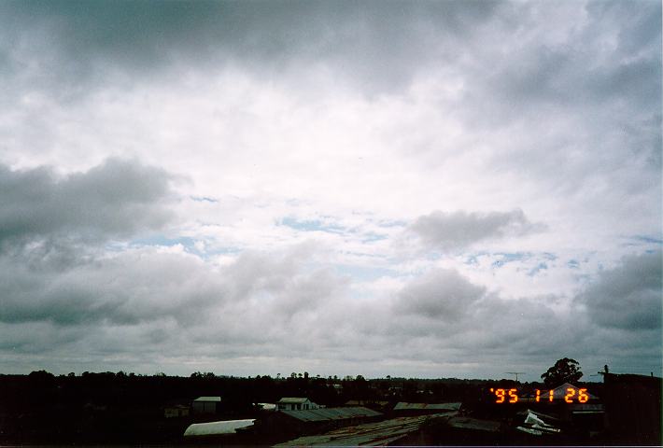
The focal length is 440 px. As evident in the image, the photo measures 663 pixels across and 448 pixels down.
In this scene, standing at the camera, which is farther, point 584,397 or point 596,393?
point 596,393

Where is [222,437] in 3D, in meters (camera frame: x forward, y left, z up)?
(66.25, 16.38, -32.13)

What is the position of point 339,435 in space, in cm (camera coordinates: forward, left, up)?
(4172, -75, -2006)

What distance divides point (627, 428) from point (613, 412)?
191cm

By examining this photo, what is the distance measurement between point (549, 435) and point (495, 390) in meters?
10.5

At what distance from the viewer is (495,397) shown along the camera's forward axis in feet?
111

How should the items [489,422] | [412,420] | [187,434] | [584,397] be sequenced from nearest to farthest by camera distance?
[584,397]
[489,422]
[412,420]
[187,434]

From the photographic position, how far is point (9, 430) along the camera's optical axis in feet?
243

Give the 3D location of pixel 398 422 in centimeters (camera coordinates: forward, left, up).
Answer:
(5434, -825, -2451)

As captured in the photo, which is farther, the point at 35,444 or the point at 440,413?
the point at 440,413

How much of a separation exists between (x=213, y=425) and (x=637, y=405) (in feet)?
193

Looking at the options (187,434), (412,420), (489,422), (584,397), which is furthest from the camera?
(187,434)

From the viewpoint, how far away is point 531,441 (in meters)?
35.2

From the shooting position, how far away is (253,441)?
199ft

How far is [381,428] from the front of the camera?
45.1 m

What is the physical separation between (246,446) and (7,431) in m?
46.0

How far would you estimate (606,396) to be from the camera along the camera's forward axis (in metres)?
39.5

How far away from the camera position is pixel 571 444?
34.2 meters

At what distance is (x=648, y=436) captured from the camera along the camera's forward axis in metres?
34.7

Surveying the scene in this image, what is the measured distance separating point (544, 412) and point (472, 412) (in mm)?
10977

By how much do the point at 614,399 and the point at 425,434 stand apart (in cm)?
1776

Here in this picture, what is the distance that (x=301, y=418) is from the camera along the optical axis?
6016 centimetres

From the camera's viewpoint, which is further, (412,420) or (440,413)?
(440,413)
